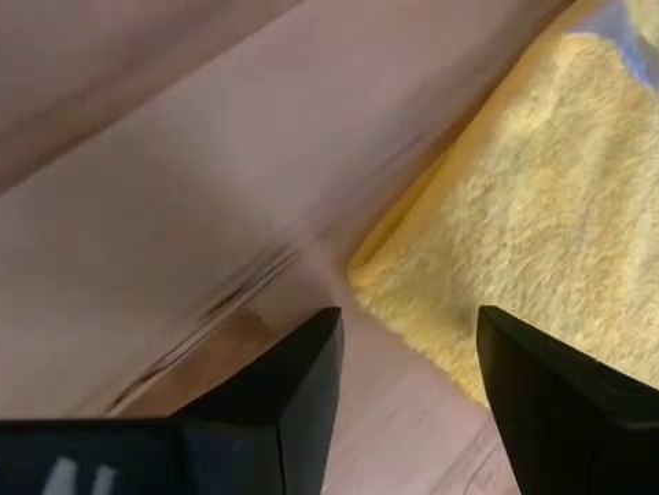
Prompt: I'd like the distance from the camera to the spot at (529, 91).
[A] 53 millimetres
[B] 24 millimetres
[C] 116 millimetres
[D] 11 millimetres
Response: [C]

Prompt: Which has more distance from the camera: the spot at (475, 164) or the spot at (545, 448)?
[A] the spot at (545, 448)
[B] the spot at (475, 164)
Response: [B]

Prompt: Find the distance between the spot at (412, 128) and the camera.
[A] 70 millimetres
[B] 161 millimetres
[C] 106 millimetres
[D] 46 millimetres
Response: [C]

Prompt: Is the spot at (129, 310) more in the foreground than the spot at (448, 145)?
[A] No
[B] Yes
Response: [B]

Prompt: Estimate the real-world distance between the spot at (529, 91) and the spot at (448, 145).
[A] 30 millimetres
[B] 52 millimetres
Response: [A]

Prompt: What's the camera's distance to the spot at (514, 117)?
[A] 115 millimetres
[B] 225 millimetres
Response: [A]

